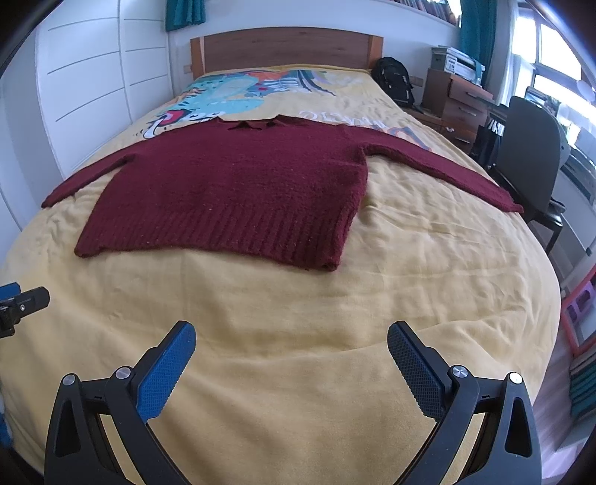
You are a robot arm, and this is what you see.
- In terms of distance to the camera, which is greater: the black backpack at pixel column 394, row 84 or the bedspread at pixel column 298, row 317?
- That would be the black backpack.
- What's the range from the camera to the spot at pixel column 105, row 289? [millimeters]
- I'd say 213 mm.
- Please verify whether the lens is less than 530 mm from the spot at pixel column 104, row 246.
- yes
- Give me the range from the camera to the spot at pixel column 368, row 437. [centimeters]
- It's about 11.6 cm away.
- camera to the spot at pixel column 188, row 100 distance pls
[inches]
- It's about 35.7 in away.
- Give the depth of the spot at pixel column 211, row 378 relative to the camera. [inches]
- The depth is 6.3 in.
